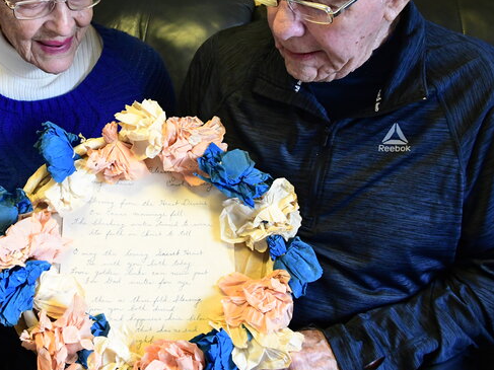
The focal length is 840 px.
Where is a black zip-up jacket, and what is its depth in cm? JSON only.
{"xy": [396, 192], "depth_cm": 89.1}
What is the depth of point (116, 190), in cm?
86.7
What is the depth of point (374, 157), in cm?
89.4
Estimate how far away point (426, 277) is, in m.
0.919
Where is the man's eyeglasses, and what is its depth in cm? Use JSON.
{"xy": [304, 6], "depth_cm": 83.4}
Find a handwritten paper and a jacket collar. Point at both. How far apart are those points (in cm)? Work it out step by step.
Handwritten paper: pixel (151, 255), depth: about 85.1 cm
Jacket collar: pixel (391, 90), depth: about 87.9 cm
Difference in the image plane: about 30.1 cm
Depth difference = 87.9 - 85.1 = 2.8 cm
Straight-line distance = sqrt(difference in the image plane^2 + depth difference^2) = sqrt(30.1^2 + 2.8^2) = 30.2 cm
